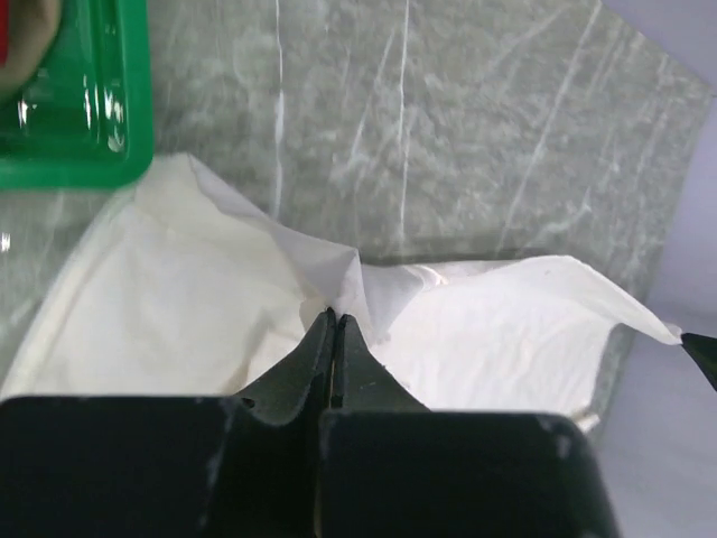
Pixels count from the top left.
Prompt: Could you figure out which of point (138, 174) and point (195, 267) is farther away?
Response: Point (195, 267), I'd say.

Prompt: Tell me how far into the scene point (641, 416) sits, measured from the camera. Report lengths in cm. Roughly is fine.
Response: I'd estimate 70cm.

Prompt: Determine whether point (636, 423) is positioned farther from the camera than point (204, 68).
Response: Yes

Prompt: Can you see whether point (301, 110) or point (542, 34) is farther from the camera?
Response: My answer is point (542, 34).

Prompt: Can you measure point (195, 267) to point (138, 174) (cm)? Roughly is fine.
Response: About 9cm, straight-line.

